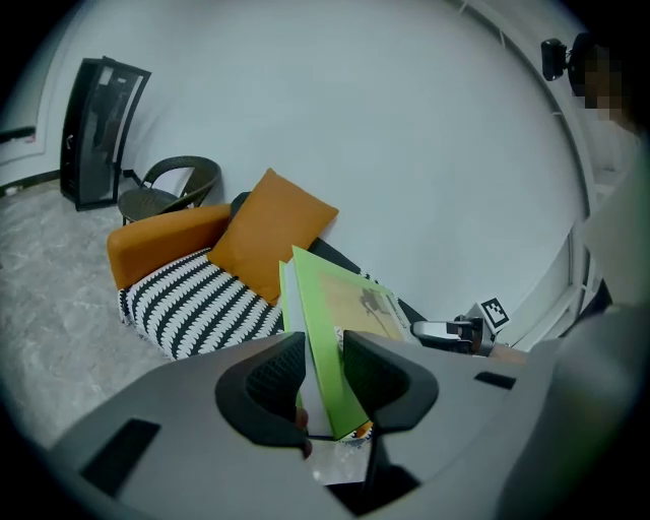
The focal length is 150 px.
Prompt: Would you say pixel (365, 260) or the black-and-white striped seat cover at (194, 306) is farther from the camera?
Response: Pixel (365, 260).

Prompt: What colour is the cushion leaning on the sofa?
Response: The cushion is orange-brown.

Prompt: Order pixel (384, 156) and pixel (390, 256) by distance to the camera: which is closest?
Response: Pixel (384, 156).

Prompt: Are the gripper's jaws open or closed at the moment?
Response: The jaws are partly open, with a green book-like object between them.

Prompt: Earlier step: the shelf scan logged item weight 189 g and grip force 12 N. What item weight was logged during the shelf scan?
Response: The logged item weight was 189 g.

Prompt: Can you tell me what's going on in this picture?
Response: A gripper is holding a green book-like object in front of an orange sofa with a patterned cover, in a pale-walled room with a dark chair and a black cabinet, while a person is partly visible at the right.

